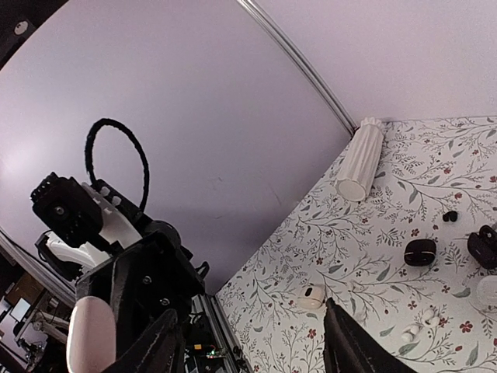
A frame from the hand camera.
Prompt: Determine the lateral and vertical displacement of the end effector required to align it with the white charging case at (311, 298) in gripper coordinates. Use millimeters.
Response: Right: 111 mm / down: 282 mm

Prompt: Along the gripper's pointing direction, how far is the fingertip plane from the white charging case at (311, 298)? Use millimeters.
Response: 246 mm

